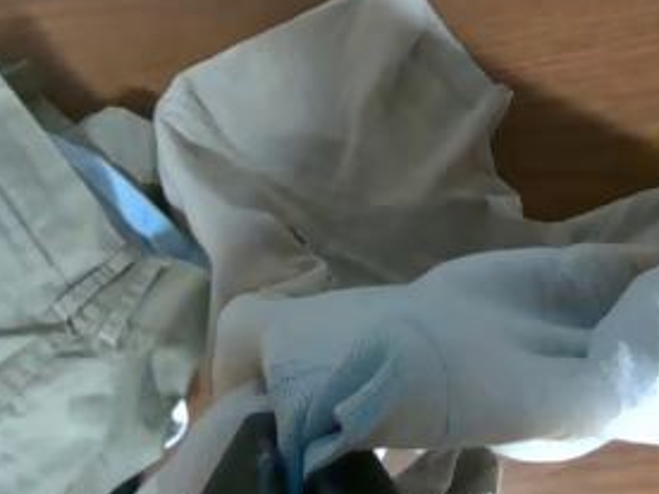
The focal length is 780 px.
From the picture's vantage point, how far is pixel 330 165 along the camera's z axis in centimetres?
47.4

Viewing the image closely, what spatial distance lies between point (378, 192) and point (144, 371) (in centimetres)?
17.5

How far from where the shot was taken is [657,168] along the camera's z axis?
0.487 meters

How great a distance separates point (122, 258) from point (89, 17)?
20.9 cm

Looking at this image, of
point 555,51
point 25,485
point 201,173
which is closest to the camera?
point 25,485

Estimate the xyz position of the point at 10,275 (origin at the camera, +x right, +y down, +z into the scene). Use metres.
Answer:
(-0.157, 0.014, 0.377)

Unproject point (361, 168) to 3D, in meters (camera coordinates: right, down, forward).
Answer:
(0.019, -0.049, 0.474)

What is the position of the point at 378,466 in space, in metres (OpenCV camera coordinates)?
(0.005, 0.022, 0.079)

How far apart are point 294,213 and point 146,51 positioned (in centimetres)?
15.4

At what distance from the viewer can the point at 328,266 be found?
45.5 cm

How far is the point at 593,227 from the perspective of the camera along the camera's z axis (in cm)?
46.8

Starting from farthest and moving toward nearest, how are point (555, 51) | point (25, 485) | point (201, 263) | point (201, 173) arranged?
point (555, 51) → point (201, 173) → point (201, 263) → point (25, 485)

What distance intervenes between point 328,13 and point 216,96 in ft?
0.311

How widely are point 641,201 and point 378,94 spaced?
16.9 centimetres

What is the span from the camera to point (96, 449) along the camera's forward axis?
36.9cm

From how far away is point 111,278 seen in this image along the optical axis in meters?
0.384

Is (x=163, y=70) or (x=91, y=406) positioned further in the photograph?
(x=163, y=70)

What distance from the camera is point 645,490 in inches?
18.19

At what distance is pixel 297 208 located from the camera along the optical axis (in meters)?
0.470

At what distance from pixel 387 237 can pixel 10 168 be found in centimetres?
21.6

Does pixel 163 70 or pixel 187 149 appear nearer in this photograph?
pixel 187 149

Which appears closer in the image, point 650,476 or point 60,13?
point 650,476

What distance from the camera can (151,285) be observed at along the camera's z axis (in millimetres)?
370
